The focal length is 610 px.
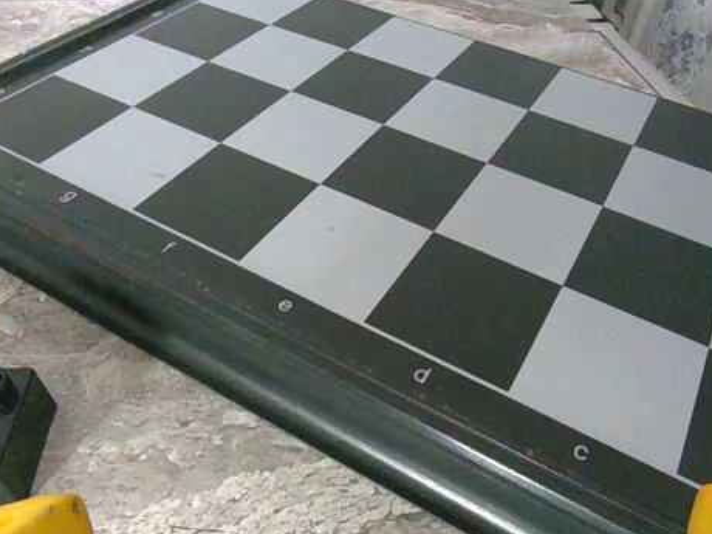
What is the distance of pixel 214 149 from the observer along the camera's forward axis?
0.664ft

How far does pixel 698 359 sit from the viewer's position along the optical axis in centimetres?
14.6

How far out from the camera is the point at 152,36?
0.26 m

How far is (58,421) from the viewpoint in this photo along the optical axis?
0.18 metres

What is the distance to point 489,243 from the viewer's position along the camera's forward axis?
0.570 ft

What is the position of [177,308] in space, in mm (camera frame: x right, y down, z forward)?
(-48, 11, 164)

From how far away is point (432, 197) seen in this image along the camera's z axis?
18.8 centimetres

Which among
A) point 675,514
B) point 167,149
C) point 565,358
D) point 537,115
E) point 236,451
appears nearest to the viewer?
point 675,514

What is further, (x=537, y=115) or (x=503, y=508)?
(x=537, y=115)

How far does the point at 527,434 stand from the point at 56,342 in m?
0.15

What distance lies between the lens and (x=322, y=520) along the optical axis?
157 millimetres

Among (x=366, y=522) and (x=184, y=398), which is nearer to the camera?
(x=366, y=522)

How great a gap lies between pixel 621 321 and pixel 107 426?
0.15m

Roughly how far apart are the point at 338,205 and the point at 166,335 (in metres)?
0.07

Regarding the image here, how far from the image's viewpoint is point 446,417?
0.14m

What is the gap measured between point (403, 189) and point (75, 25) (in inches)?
10.09

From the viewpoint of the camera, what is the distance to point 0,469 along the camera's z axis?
15.0cm

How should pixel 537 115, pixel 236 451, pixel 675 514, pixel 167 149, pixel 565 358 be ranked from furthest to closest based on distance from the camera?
pixel 537 115 > pixel 167 149 > pixel 236 451 > pixel 565 358 > pixel 675 514

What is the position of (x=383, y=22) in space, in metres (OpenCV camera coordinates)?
(0.012, -0.108, 0.271)

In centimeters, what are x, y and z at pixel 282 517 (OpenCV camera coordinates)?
(-1.9, 6.6, 15.8)

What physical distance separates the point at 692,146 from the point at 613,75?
13.7cm

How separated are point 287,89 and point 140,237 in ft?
0.29
